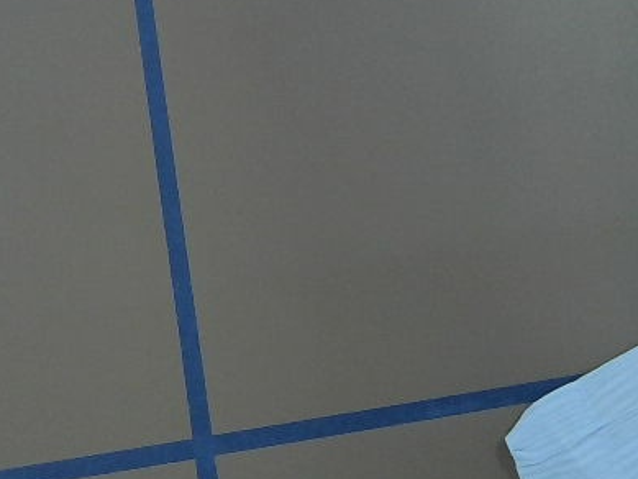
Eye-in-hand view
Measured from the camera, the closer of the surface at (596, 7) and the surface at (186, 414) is the surface at (186, 414).
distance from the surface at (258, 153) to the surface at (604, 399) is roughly 222 mm
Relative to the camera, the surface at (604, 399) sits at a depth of 404 mm.
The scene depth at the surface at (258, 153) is 412 mm.
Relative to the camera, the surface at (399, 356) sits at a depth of 400 mm.
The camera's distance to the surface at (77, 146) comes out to 404 mm.
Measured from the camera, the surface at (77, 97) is 409 mm away.
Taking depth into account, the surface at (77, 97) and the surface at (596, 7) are 298 mm apart.
